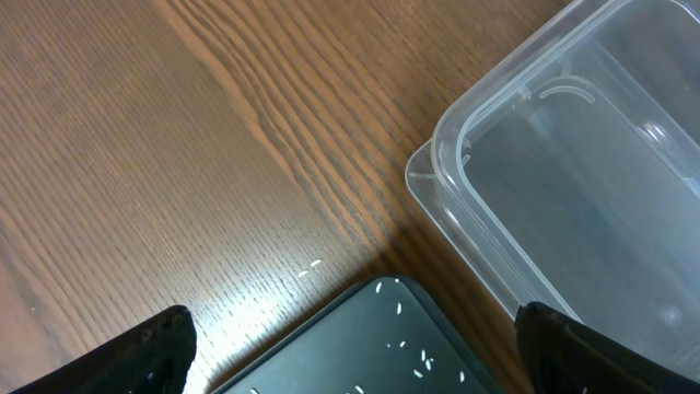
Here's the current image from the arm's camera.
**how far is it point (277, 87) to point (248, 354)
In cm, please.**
about 17.2 cm

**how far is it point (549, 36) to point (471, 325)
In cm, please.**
about 18.4 cm

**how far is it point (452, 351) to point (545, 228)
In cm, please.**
about 9.3 cm

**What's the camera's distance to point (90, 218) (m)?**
about 0.236 m

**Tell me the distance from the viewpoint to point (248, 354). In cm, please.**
about 22.3 cm

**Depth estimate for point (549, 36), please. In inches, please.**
about 8.6 in

